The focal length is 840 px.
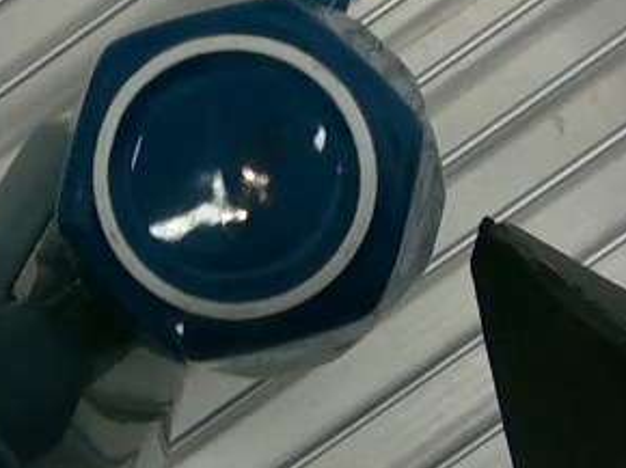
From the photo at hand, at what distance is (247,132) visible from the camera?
0.135 meters

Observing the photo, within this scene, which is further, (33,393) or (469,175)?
(469,175)

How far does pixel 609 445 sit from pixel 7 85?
24.9 centimetres

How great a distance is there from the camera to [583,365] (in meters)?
0.107

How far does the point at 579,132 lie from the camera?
0.292 m

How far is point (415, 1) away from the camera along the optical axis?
29.1 centimetres

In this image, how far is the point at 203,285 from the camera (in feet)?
0.443

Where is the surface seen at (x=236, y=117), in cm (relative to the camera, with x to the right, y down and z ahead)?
(-1.3, -1.9, 13.5)

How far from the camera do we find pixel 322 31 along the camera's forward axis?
0.138 meters

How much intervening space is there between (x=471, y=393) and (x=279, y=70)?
0.621ft

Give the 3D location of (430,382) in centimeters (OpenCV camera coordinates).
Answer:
(4.0, 5.0, 29.5)

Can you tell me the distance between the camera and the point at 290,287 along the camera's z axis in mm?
135

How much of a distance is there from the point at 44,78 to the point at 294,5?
0.590 feet

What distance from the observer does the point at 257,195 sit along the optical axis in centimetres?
13.5

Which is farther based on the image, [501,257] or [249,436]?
[249,436]

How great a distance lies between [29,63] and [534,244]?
217 millimetres

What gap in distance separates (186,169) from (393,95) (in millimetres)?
36

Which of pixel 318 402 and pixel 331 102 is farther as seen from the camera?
pixel 318 402

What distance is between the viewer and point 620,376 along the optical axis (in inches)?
3.80

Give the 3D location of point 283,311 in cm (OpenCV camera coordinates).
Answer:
(-0.5, 1.2, 13.6)

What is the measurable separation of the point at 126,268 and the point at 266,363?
0.032 meters
